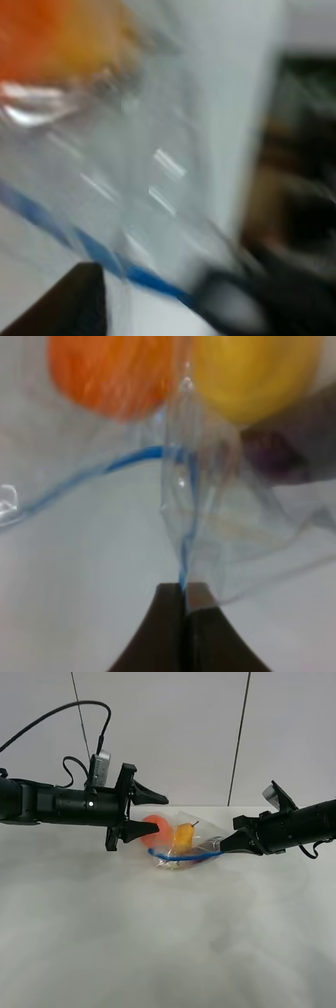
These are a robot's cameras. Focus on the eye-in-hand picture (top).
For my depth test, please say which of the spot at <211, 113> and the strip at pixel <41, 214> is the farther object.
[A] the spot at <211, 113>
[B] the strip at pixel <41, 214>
A
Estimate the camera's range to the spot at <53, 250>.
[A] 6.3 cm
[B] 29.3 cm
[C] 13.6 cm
B
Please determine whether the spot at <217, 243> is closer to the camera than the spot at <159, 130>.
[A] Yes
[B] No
B
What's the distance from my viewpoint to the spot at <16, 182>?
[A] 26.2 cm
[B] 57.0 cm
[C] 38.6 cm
A
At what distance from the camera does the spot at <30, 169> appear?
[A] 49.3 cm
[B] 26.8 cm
B
